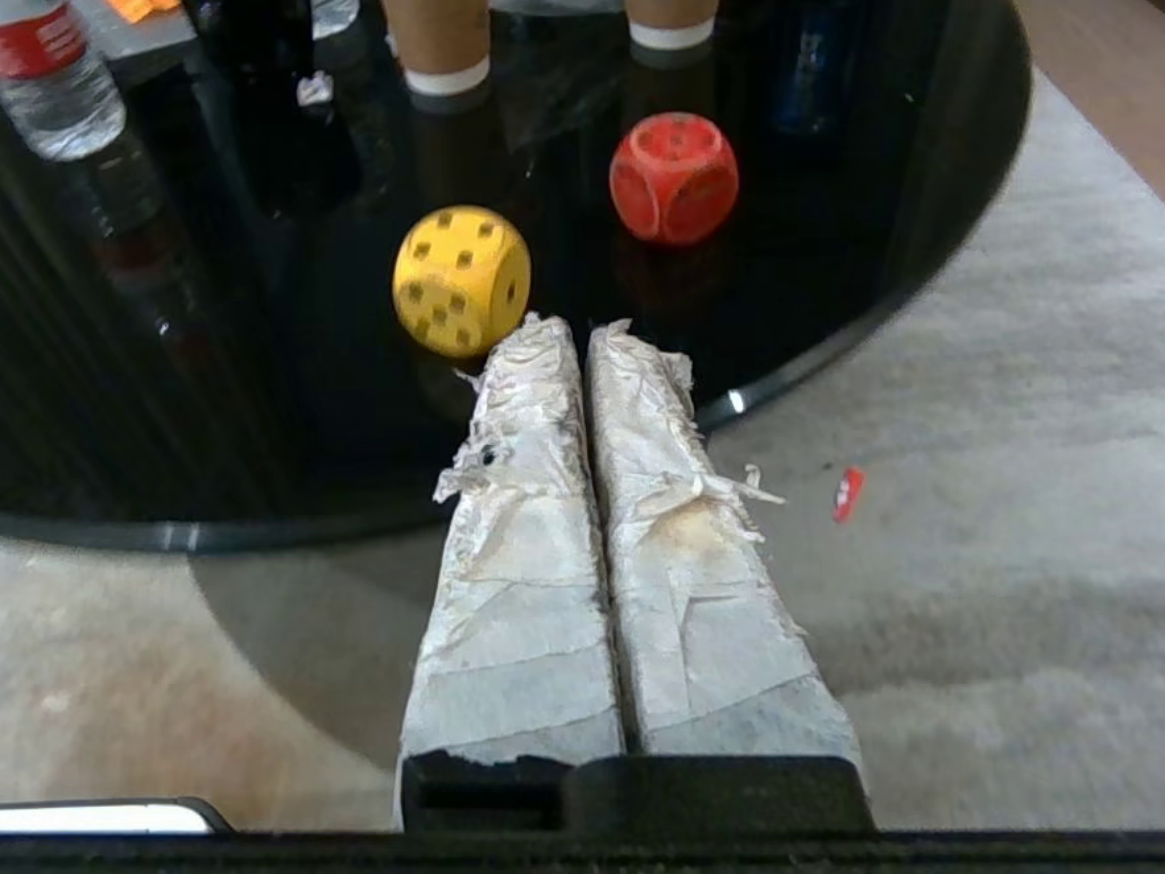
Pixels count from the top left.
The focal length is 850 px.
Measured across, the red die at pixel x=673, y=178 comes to 6.6 centimetres.
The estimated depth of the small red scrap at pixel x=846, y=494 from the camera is 83.8 centimetres.
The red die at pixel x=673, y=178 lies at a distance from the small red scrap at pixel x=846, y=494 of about 53.1 centimetres.
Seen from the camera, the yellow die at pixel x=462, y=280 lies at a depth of 37.8 centimetres.
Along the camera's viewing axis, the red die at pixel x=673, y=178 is 41.9 centimetres out.
